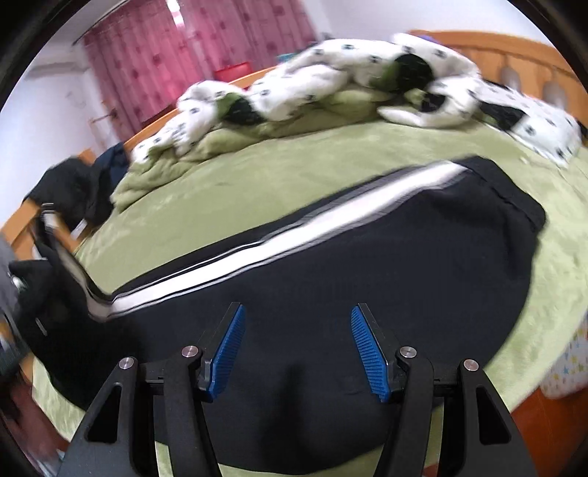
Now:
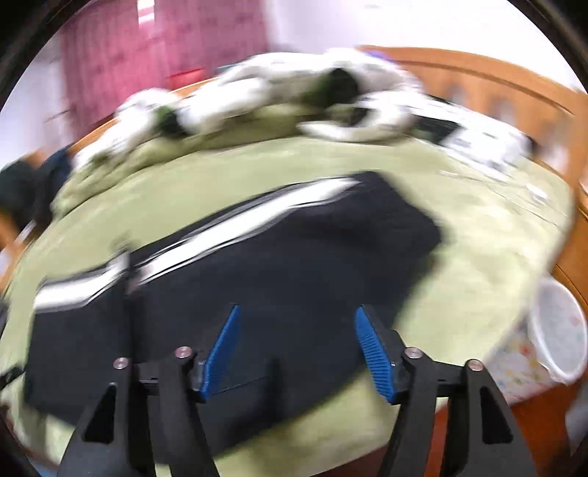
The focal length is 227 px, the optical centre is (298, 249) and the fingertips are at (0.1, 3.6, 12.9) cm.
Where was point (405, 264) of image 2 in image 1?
[523, 243]
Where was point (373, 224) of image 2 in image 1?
[496, 206]
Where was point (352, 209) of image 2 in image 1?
[473, 192]
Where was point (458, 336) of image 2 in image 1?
[559, 311]
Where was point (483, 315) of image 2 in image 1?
[574, 293]
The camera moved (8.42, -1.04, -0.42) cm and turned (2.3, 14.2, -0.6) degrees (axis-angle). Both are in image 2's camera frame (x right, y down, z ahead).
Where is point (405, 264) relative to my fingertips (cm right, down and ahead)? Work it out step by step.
Match in image 1: (523, 243)
Lens distortion: too large to triangulate
Estimated depth ≈ 19.9 cm
Right of the camera ≈ 10.2 cm
Down from the camera ≈ 1.3 cm
Offset = (right, down, depth) - fingertips = (10.2, 1.3, 19.9) - (0.1, 3.6, 12.9) = (10.1, -2.3, 7.0) cm
Between the fingers? no
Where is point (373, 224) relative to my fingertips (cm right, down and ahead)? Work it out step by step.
Match in image 1: (496, 206)
Lens distortion: too large to triangulate
Estimated depth ≈ 21.7 cm
Right of the camera ≈ 7.5 cm
Down from the camera ≈ -2.6 cm
Offset = (right, down, depth) - fingertips = (7.5, -2.6, 21.7) - (0.1, 3.6, 12.9) = (7.4, -6.2, 8.8) cm
Between the fingers? no
